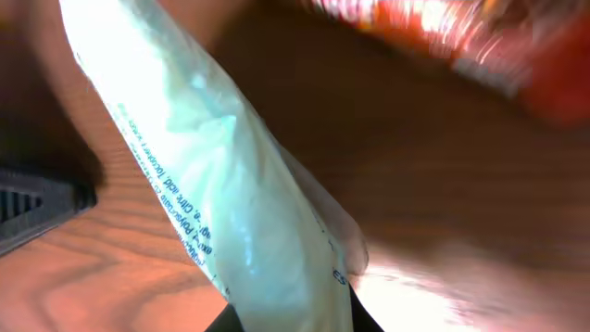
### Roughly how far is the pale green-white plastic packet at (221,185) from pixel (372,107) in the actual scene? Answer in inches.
approx. 3 in

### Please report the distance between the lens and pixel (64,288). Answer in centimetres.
approx. 20 cm

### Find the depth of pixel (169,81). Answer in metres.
approx. 0.07 m

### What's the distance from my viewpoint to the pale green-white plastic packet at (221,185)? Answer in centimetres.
approx. 7 cm

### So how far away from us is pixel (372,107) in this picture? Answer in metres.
approx. 0.11 m

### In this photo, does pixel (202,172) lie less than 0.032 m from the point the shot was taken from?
no

